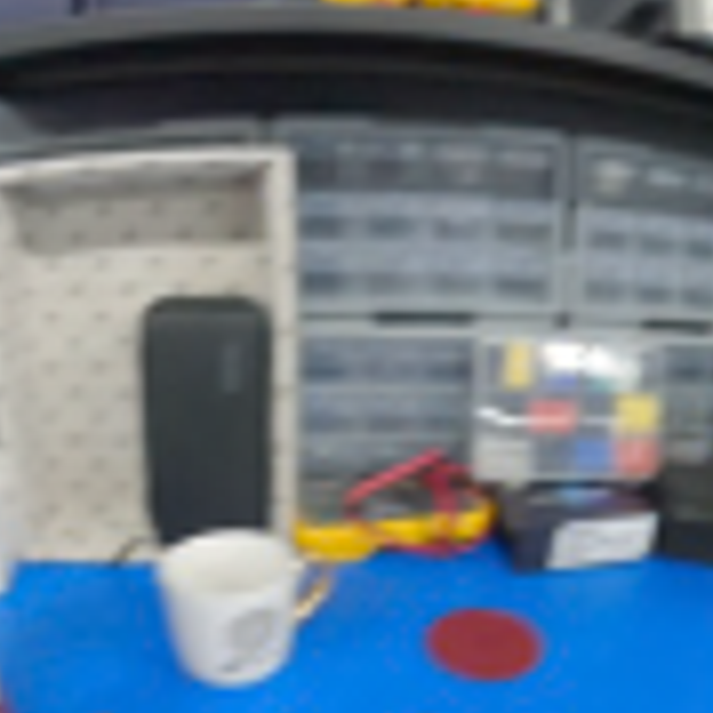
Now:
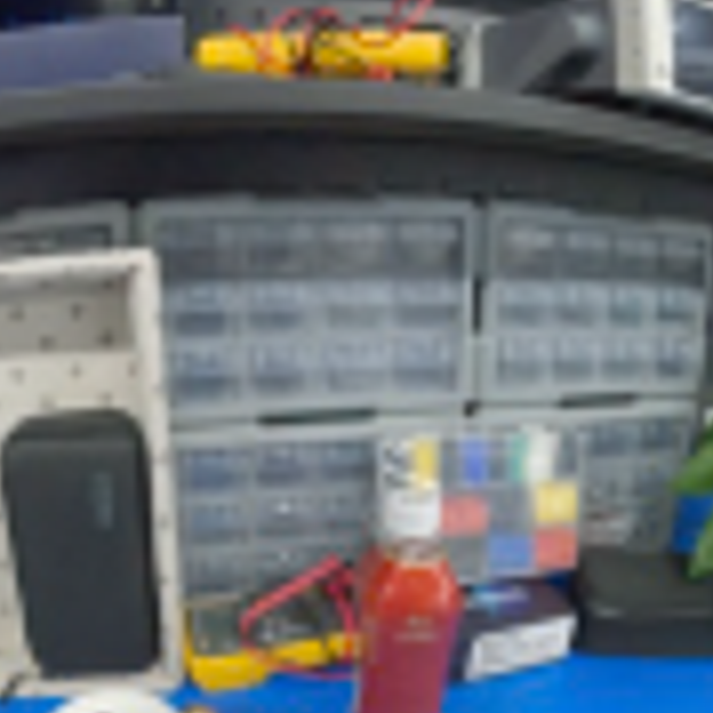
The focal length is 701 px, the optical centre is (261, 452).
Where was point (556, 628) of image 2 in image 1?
[639, 525]
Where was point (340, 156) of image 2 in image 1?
[445, 97]
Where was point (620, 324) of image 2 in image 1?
[697, 257]
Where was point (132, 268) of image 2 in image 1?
[266, 164]
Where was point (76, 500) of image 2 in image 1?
[205, 367]
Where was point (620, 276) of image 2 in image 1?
[697, 213]
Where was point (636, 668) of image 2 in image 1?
[709, 574]
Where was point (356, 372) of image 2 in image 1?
[459, 279]
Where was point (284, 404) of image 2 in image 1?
[394, 303]
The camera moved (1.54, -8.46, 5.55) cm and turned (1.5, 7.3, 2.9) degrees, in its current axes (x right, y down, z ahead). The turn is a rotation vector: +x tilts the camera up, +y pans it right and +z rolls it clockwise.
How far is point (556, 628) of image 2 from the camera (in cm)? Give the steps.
In image 1: (639, 525)
Lens distortion: too large to triangulate
Depth ≈ 55.4 cm
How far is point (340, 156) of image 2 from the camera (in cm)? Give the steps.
In image 1: (445, 97)
Lens distortion: too large to triangulate
Depth ≈ 66.6 cm
